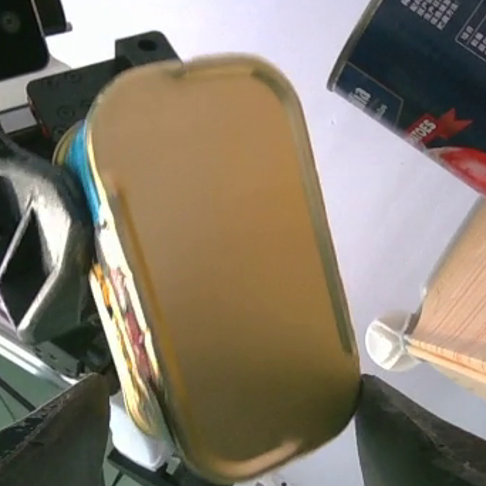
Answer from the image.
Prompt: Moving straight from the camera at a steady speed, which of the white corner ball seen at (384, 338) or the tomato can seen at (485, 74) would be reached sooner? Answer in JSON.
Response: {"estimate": "the tomato can"}

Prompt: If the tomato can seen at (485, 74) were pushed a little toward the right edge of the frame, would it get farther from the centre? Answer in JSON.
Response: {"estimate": "yes"}

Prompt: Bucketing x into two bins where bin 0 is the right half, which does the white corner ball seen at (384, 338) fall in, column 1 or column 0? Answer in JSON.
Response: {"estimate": "column 0"}

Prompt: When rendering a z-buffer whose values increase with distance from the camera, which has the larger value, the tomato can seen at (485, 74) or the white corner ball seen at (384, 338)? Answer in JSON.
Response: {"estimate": "the white corner ball"}

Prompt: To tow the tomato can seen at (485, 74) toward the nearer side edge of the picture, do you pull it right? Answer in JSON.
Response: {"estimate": "yes"}

